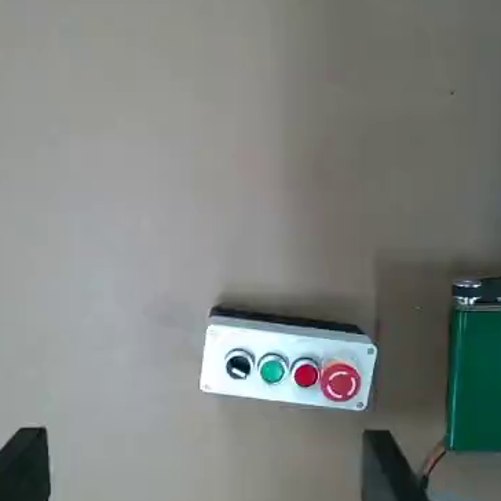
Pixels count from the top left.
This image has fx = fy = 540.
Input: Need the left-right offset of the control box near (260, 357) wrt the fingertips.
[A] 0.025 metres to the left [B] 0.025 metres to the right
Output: B
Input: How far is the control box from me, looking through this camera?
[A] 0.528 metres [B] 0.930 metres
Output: A
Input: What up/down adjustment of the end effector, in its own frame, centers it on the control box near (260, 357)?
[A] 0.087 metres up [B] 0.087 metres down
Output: B
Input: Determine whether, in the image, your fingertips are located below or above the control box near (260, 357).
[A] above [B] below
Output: B
